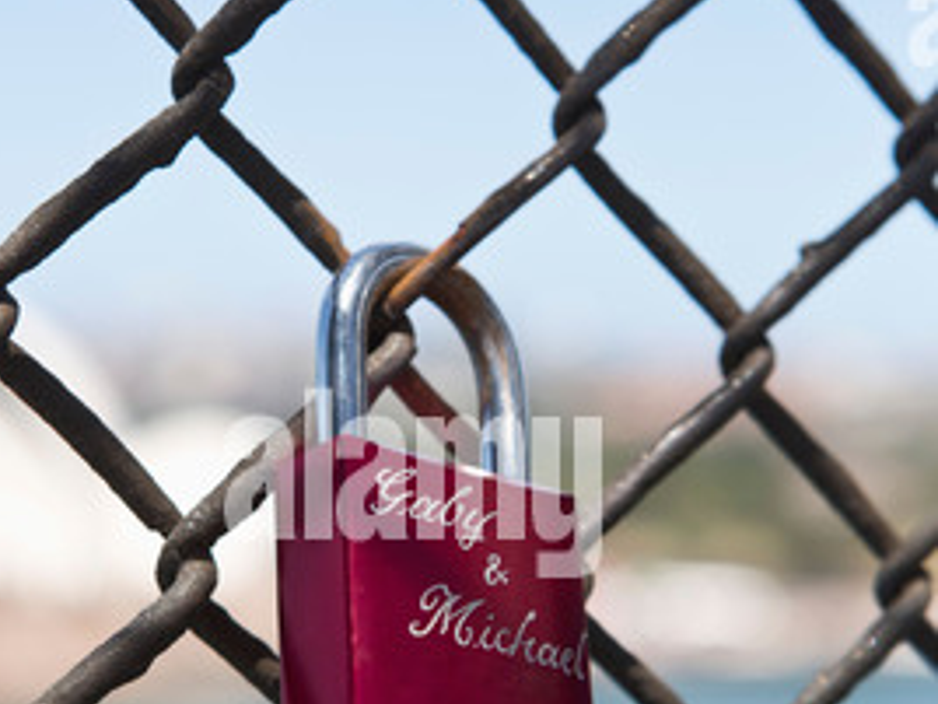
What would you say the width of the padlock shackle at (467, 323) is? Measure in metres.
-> 0.025 m
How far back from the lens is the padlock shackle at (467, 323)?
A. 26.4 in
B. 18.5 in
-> B
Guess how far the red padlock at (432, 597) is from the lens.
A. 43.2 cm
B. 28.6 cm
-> A
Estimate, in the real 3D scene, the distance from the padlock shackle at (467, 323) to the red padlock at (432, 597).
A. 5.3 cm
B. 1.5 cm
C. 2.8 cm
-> A
